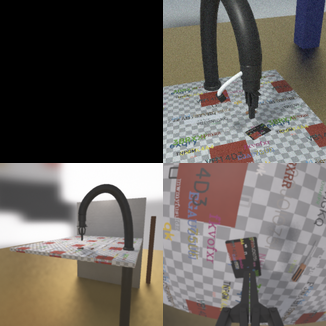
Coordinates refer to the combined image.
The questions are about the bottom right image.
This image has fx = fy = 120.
Operator: Sideways distance, fingertips to the screwdriver at (303, 265), in m? Round it.
Robot: right by 0.10 m
Operator: Quick one: lateral offset from the jaws to the card at (244, 255), in m? Round it.
Robot: left by 0.01 m
Operator: Along the gripper's pointing direction, would the card at (244, 255) lie beyond a 0.1 m advance? Write 1 for yes and 0 for no.
Robot: 0
Operator: How far forward of the tool tip is the screwdriver at (303, 265), along the tool axis, in m? Round it.
Robot: 0.06 m
